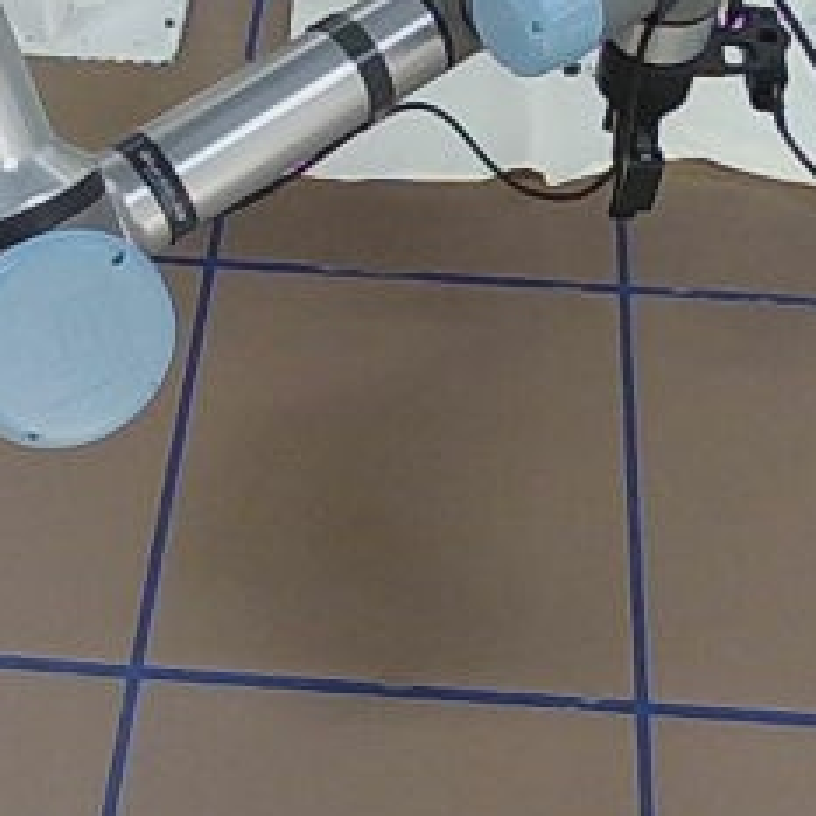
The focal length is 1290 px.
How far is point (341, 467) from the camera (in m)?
1.122
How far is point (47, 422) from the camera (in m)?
0.655
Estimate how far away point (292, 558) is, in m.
1.075
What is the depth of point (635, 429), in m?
1.148
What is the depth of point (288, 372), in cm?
118.4
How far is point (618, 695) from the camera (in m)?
1.009
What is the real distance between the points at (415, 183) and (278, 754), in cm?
57.9
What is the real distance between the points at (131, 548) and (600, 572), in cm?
39.1
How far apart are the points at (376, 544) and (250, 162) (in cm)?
38.6
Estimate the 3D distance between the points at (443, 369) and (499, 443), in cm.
8.9
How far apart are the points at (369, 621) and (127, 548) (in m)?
0.214
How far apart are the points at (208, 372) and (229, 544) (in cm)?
17.4
